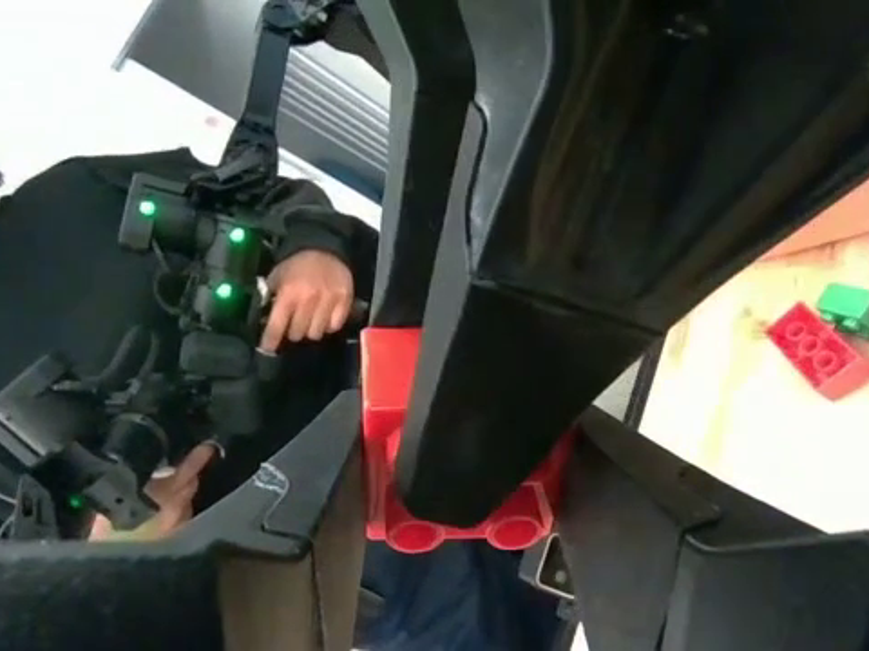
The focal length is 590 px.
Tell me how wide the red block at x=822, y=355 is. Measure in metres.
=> About 0.033 metres.
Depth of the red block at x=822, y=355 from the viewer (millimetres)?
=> About 367 millimetres.
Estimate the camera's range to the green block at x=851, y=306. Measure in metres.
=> About 0.359 metres.
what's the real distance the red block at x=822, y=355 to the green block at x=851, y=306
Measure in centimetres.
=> About 3.4 centimetres.
